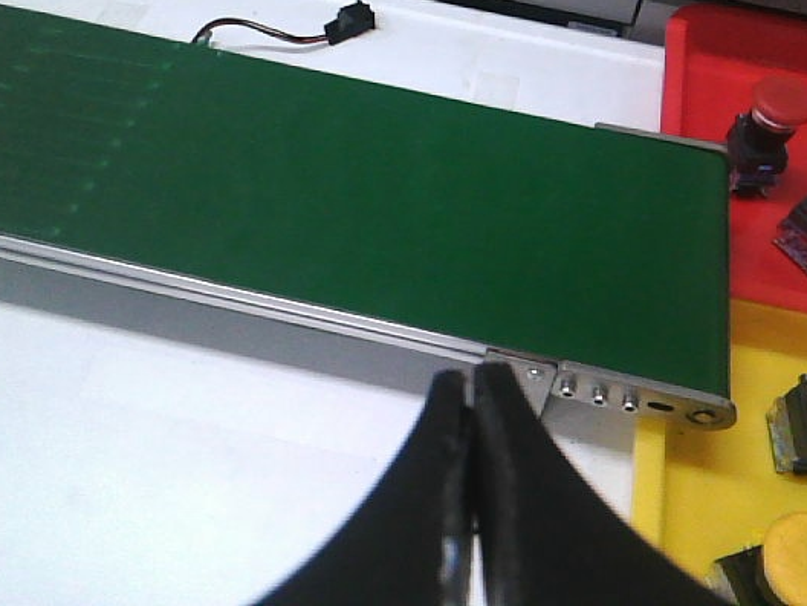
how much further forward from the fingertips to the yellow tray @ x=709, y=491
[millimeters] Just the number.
210
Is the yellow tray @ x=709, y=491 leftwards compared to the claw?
No.
